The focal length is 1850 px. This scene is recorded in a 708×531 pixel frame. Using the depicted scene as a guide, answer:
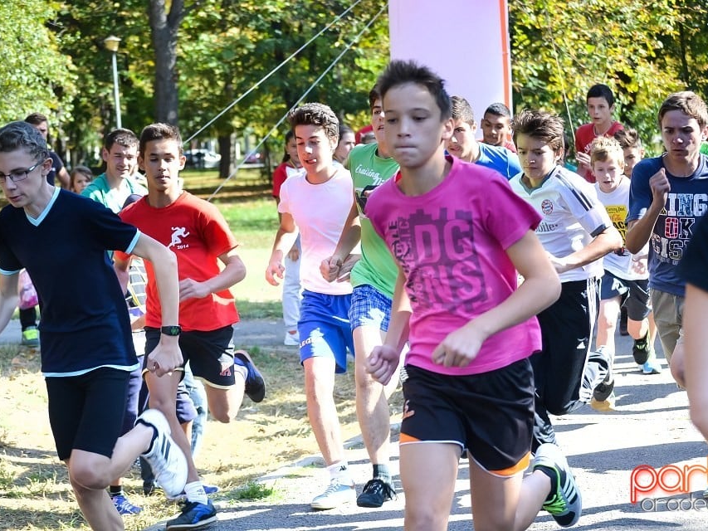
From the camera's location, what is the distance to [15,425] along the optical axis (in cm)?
1506

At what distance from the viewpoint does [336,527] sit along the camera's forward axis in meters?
9.90

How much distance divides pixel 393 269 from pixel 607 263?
5945 millimetres

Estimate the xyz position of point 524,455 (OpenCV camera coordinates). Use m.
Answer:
(0.67, 0.75, 7.28)

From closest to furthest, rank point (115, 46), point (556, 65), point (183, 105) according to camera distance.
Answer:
point (556, 65) → point (115, 46) → point (183, 105)

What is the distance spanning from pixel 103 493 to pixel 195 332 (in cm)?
259

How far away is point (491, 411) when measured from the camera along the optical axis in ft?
23.4

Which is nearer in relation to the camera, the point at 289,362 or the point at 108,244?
the point at 108,244

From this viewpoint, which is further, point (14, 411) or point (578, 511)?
point (14, 411)

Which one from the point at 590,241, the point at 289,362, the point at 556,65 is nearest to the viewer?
the point at 590,241

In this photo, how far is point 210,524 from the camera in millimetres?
10195

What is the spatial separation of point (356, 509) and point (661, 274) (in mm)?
2345

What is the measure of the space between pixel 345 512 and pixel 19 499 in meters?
2.57

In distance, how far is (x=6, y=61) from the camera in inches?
1669

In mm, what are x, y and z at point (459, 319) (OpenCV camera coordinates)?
(405, 206, 7091)

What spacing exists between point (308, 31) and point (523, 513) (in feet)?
155

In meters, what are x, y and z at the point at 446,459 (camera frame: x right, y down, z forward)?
(0.35, 0.73, 6.93)

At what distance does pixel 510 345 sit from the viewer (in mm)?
7171

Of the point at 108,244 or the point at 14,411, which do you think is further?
the point at 14,411

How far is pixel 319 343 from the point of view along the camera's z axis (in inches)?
444

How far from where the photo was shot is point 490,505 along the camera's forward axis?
7.25 metres

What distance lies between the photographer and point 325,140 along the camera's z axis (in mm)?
11901

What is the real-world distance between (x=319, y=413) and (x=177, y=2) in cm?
3509
